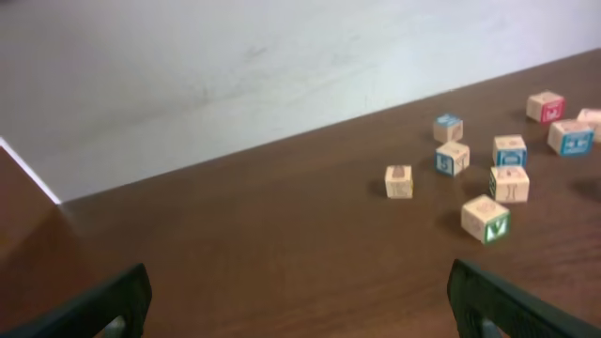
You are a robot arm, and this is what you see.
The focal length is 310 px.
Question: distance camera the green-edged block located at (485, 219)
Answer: It's roughly 295 mm from the lens.

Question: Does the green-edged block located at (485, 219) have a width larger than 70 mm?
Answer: No.

